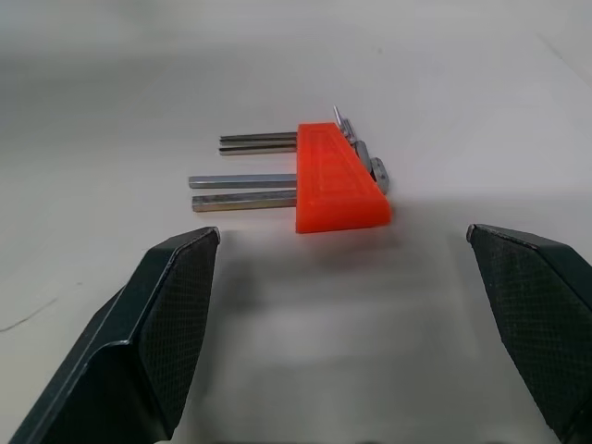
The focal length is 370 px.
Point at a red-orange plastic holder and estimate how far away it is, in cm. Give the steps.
Location: (339, 196)
Edges: (297, 178), (372, 178)
Size in pixels = 372 - 297 = 75 px
Physical size ~ 2.3 cm
Depth = focal length * physical size / size in pixels = 370 * 2.3 / 75 = 11.3 cm
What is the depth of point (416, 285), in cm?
10.2
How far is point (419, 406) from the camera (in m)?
0.084
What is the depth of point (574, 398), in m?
0.062
